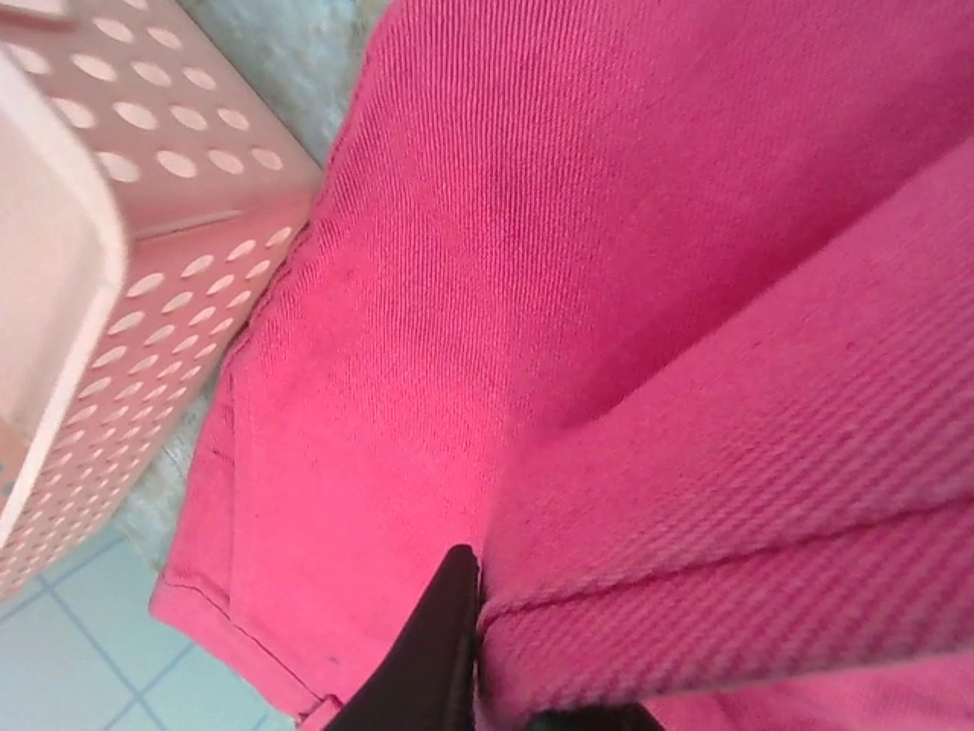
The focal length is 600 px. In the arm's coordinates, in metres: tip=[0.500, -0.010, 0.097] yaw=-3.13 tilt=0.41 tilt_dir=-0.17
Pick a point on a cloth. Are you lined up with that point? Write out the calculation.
Cloth: pixel (614, 320)
Spot straight below the gripper: (611, 383)
Error right in the picture ≈ 0.000 m
Error up in the picture ≈ 0.018 m
Picture right, in the arm's axes = (cos(yaw), sin(yaw)) = (cos(-3.13), sin(-3.13)) = (-1.000, -0.012)
Picture up, in the arm's axes = (-sin(yaw), cos(yaw)) = (0.012, -1.000)
Move = error right * picture right + error up * picture up = 0.000 * (-1.000, -0.012) + 0.018 * (0.012, -1.000) = (0.000, -0.018) m
New position = tip + move = (0.500, -0.010) + (0.000, -0.018) = (0.500, -0.028) m
Distance to move = sqrt(0.000^2 + (-0.018)^2) = 0.018 m
Lined up (within 0.02 m)? 0.018 < 0.02, so yes
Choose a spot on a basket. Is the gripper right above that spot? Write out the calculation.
Basket: pixel (157, 191)
Spot straight below the gripper: (611, 383)
Error right in the picture ≈ -0.088 m
Error up in the picture ≈ 0.055 m
Picture right, in the arm's axes = (cos(yaw), sin(yaw)) = (cos(-3.13), sin(-3.13)) = (-1.000, -0.012)
Picture up, in the arm's axes = (-sin(yaw), cos(yaw)) = (0.012, -1.000)
Move = error right * picture right + error up * picture up = -0.088 * (-1.000, -0.012) + 0.055 * (0.012, -1.000) = (0.089, -0.054) m
New position = tip + move = (0.500, -0.010) + (0.089, -0.054) = (0.589, -0.064) m
Distance to move = sqrt(0.089^2 + (-0.054)^2) = 0.104 m
Lined up (within 0.02 m)? 0.104 >= 0.02, so no
